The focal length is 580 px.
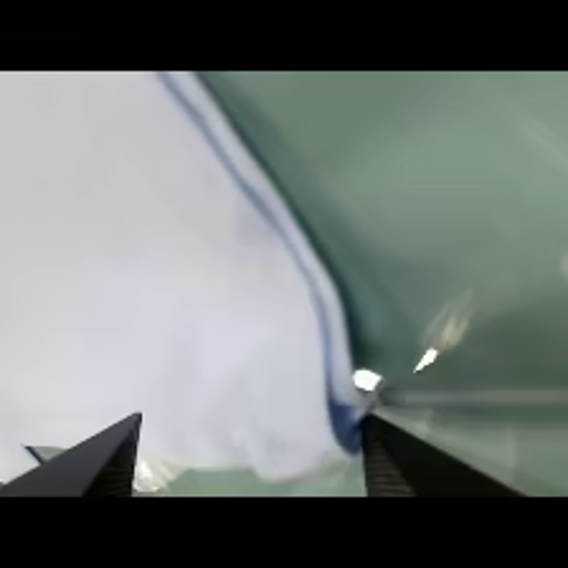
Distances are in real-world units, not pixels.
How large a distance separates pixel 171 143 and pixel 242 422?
0.383 ft

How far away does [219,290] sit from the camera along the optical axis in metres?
0.194

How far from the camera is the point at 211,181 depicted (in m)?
0.166

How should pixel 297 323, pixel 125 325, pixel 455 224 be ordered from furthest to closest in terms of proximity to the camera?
pixel 125 325 → pixel 297 323 → pixel 455 224

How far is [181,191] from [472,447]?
0.114 m

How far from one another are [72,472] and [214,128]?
0.314 ft

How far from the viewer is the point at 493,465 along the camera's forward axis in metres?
0.165

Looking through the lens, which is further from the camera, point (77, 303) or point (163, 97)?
point (77, 303)

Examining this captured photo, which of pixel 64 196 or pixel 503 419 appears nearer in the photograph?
pixel 503 419

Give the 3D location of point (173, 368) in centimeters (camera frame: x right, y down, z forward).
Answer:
(-3.1, 2.3, 24.5)

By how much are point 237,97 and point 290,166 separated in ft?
0.070

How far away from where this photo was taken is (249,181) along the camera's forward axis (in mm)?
158

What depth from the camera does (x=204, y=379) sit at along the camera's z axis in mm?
234

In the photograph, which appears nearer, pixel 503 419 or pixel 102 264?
pixel 503 419

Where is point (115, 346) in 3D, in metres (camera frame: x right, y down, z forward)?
(-0.060, 0.014, 0.266)

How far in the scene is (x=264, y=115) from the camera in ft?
0.467

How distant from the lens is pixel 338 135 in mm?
133

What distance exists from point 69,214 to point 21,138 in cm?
3.1

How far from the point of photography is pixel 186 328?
22.0 centimetres

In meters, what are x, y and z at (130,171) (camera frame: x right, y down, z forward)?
(-0.037, -0.046, 0.186)

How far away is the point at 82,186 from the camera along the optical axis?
0.207m

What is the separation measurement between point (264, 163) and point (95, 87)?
6.1 cm

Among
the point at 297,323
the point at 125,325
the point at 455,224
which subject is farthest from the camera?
the point at 125,325
